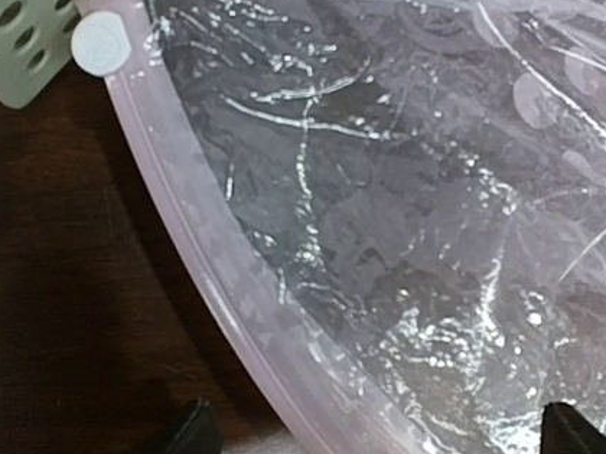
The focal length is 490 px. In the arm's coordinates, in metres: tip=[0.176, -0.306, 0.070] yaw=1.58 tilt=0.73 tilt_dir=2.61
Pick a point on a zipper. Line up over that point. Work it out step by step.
Zipper: pixel (215, 245)
Spot straight below the gripper: (350, 410)
Offset right in the picture: about -0.032 m
Offset up in the picture: about 0.039 m
Picture right, in the arm's axes = (cos(yaw), sin(yaw)) = (cos(1.58), sin(1.58)) = (-0.009, 1.000)
Picture up, in the arm's axes = (-sin(yaw), cos(yaw)) = (-1.000, -0.009)
Move = offset right * picture right + offset up * picture up = -0.032 * (-0.009, 1.000) + 0.039 * (-1.000, -0.009) = (-0.039, -0.032) m
Goal = tip + move = (0.176, -0.306) + (-0.039, -0.032) = (0.137, -0.338) m
Length of the move = sqrt((-0.039)^2 + (-0.032)^2) = 0.050 m
Lined up before the move (within 0.02 m)? 0.050 >= 0.02, so no
